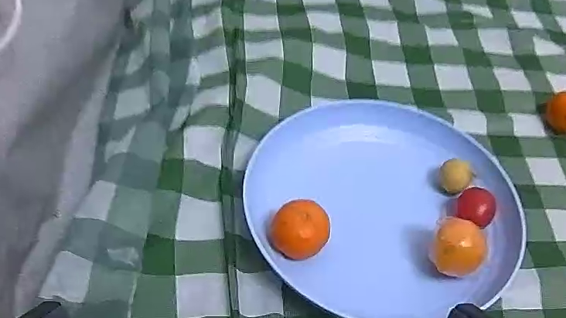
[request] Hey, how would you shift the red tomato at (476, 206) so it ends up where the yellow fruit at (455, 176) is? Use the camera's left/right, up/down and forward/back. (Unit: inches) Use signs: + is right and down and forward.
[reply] (-0.3, -0.8, +0.9)
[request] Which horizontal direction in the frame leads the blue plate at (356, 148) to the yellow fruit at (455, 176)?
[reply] right
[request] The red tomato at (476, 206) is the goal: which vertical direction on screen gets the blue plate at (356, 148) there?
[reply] down
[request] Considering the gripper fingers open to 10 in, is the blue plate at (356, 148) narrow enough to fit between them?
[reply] Yes
